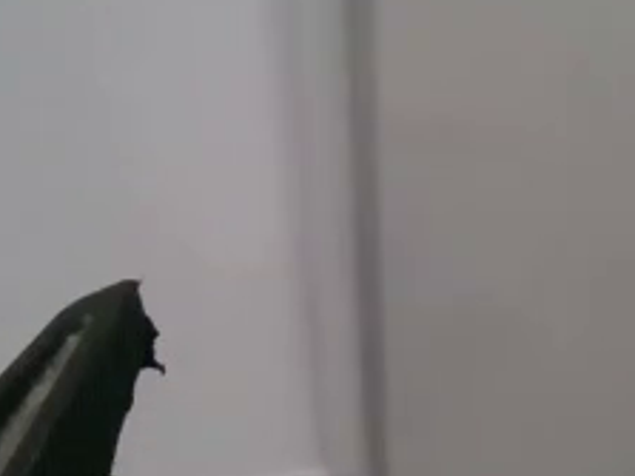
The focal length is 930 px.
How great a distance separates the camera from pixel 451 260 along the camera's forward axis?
0.39 metres

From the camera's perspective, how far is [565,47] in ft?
1.14

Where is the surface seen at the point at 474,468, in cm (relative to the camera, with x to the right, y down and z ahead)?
(7.9, 11.8, 45.7)

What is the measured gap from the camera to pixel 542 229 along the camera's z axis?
38.5cm

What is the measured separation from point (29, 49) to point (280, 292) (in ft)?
0.75

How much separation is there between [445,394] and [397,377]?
0.090 ft

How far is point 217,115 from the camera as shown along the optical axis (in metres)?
0.61

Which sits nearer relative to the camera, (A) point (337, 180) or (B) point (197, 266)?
(A) point (337, 180)

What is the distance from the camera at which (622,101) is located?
0.36 meters

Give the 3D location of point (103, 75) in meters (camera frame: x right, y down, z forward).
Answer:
(-0.129, -0.096, 0.593)

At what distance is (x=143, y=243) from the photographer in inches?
25.54

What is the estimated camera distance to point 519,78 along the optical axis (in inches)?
13.77

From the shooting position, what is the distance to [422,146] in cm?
35.8

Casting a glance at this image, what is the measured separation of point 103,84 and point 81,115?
0.083 ft

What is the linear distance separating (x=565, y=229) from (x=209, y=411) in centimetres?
41.2

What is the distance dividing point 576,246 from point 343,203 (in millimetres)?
106

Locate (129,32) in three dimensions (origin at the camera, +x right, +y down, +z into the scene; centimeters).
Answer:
(-11.1, -12.0, 58.2)

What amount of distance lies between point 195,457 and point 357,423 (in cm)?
34.0

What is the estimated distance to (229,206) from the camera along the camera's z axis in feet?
2.10
